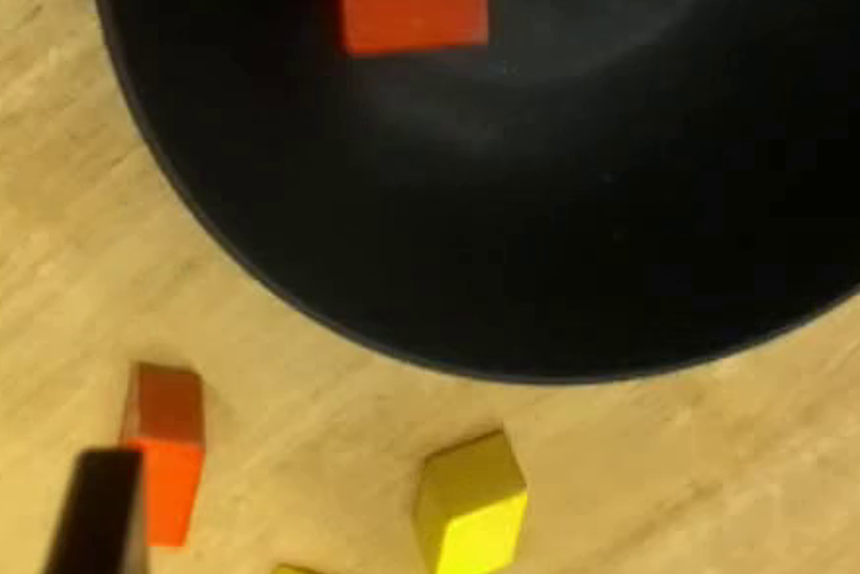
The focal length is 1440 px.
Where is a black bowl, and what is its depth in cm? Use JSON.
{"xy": [567, 204], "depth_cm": 30.2}
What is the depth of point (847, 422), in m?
0.359
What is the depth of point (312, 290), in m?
0.261
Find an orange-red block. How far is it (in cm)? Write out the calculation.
Pixel: (167, 396)
Endpoints: (163, 367), (163, 545)
Apparent size = 545 - 367 = 178 px
True size ≈ 4.1 cm
Depth = focal length × true size / apparent size = 1440 × 4.1 / 178 = 33.2 cm
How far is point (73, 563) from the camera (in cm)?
12.8
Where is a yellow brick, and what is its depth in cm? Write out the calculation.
Pixel: (471, 498)
Endpoints: (450, 450), (492, 570)
Apparent size = √((492 - 450)² + (570 - 450)²) = 127 px
True size ≈ 3.1 cm
Depth = focal length × true size / apparent size = 1440 × 3.1 / 127 = 35.1 cm
